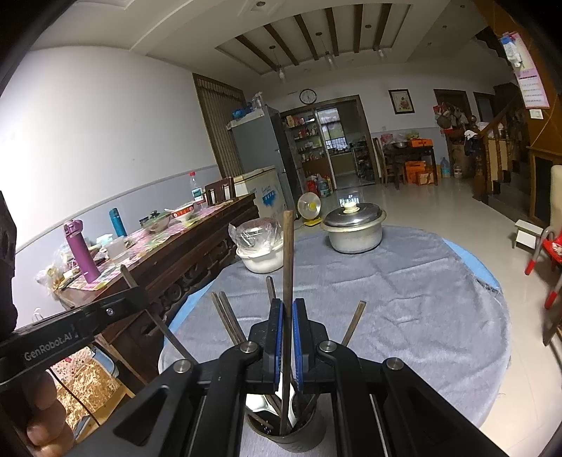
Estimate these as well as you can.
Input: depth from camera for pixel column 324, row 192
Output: I'd estimate 4.27 m.
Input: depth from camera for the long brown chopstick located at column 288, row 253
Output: I'd estimate 0.11 m.
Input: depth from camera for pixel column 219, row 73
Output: I'd estimate 2.45 m.
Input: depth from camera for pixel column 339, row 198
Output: I'd estimate 3.89 m.
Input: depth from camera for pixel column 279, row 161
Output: I'd estimate 2.91 m.
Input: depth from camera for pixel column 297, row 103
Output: I'd estimate 3.94 m.
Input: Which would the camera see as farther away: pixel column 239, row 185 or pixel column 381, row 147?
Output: Pixel column 381, row 147 is farther.
